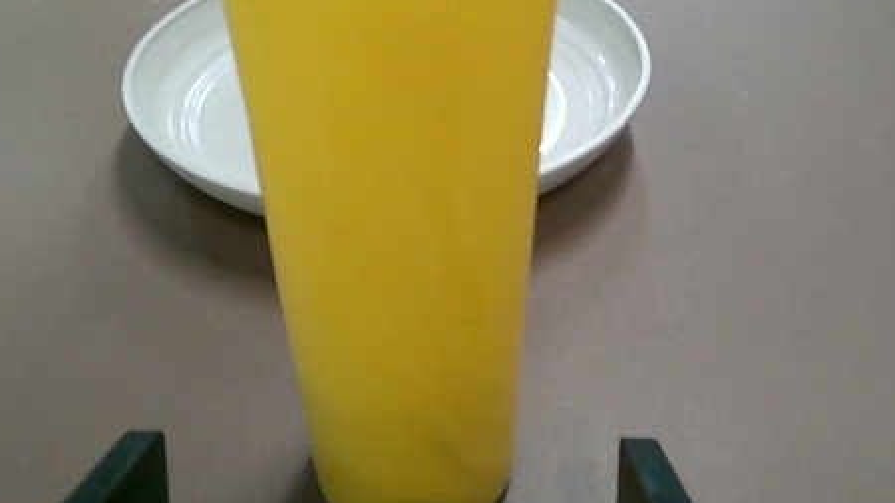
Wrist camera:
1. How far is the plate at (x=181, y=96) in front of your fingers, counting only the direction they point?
I'd say 0.140 m.
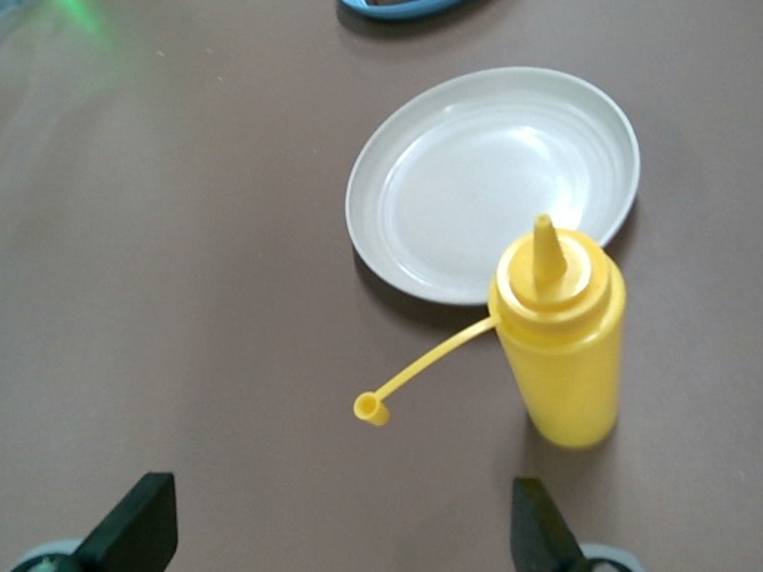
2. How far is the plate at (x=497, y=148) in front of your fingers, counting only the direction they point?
I'd say 0.269 m.
